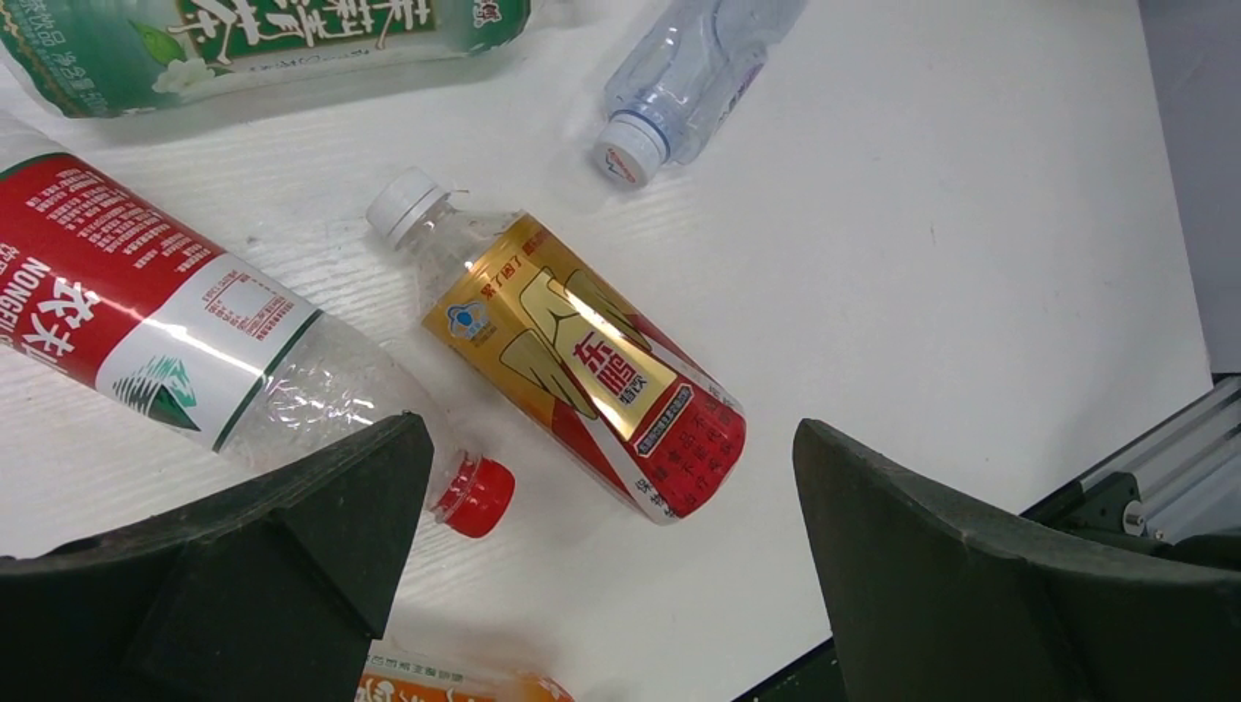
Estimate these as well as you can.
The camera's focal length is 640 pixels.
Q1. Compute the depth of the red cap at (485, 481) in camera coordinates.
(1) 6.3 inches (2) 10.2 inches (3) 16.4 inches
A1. (2) 10.2 inches

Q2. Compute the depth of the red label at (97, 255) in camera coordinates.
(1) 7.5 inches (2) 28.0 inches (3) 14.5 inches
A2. (1) 7.5 inches

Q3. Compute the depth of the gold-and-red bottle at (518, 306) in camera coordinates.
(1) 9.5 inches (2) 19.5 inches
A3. (1) 9.5 inches

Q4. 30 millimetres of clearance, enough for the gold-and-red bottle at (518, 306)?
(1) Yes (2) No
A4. (2) No

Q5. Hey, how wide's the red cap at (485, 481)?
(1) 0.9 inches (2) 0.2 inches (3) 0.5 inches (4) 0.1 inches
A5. (1) 0.9 inches

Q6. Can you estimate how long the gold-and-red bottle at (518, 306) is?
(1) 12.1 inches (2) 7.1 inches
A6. (2) 7.1 inches

